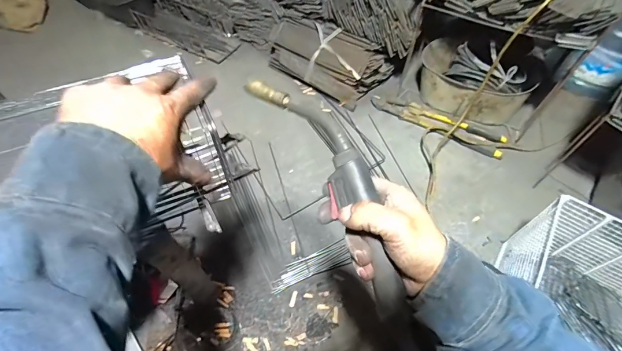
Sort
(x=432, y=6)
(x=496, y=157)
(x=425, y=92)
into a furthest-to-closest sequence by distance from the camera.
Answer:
(x=425, y=92), (x=496, y=157), (x=432, y=6)

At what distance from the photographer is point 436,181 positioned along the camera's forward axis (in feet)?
3.076

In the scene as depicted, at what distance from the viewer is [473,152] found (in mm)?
998

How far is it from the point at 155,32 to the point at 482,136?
4.146 feet

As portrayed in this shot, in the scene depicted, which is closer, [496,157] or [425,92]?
[496,157]

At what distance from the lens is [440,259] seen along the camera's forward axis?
27.5cm

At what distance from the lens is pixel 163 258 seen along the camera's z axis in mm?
540

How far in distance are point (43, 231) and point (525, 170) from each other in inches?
42.22

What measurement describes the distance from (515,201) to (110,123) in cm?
97.9

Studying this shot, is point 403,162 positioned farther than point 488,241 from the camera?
Yes

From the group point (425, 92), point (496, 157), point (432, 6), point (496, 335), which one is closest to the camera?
point (496, 335)

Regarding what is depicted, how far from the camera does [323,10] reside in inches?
40.62

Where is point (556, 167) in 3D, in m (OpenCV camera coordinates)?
(0.682, -0.022, 0.938)

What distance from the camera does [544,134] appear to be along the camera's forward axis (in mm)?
1038

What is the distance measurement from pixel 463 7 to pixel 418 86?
334 millimetres

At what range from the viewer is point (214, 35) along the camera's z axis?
1.319 meters

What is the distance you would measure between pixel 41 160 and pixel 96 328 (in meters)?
0.101

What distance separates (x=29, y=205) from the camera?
0.175 metres

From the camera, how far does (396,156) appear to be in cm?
101.4

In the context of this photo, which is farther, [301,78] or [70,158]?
[301,78]

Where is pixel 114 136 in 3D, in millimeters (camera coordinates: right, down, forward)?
(-128, -26, 221)

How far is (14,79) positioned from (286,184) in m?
1.413

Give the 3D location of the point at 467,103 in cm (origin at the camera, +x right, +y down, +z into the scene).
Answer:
(46.0, -21.1, 98.9)
